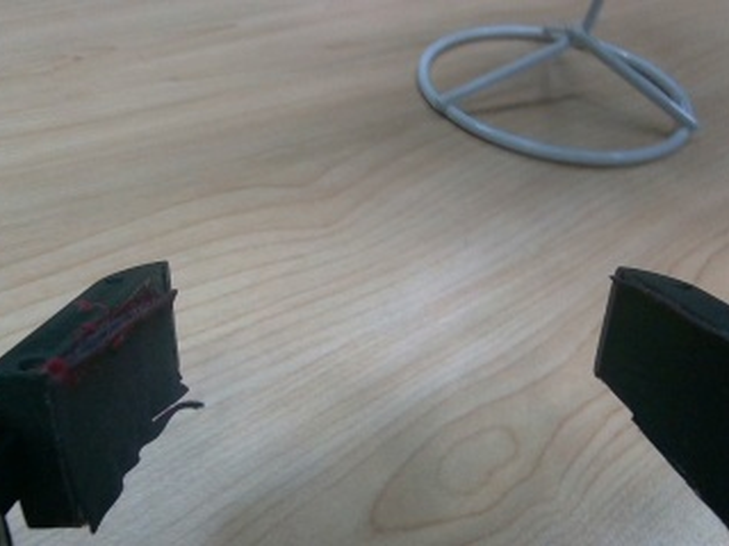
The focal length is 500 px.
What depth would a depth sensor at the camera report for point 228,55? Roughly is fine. 27 cm.
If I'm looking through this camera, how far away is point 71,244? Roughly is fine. 17 cm.
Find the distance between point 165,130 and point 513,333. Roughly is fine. 17 cm.
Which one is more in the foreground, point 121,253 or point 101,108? Point 121,253.
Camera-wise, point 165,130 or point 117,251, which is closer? Point 117,251.
